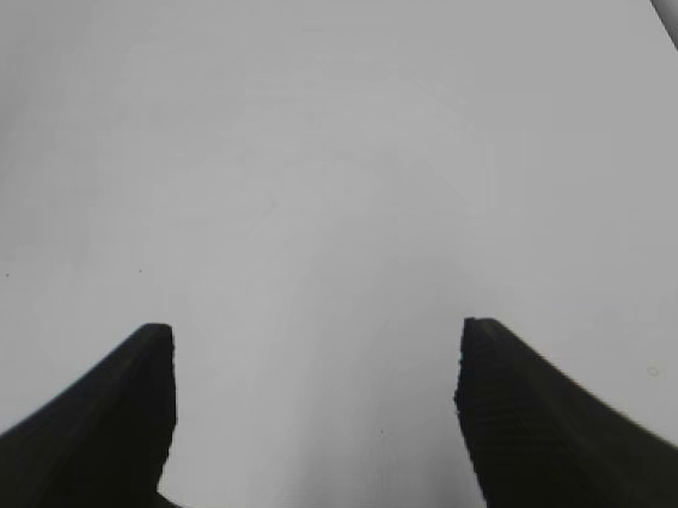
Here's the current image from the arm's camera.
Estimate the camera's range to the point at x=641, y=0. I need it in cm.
58.6cm
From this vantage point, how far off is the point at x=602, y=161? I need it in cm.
46.6cm
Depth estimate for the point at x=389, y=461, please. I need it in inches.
13.4in
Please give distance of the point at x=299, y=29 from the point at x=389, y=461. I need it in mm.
420mm
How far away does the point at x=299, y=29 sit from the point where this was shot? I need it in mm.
576mm
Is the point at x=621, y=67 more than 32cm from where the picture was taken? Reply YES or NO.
YES
